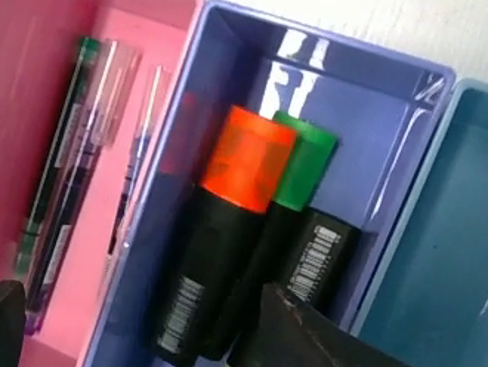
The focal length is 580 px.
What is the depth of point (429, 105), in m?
0.181
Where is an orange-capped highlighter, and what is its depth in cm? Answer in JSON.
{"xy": [219, 224], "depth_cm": 22.2}
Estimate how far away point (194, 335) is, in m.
0.235
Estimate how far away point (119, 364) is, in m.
0.232
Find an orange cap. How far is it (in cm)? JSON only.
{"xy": [255, 144], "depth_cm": 21.3}
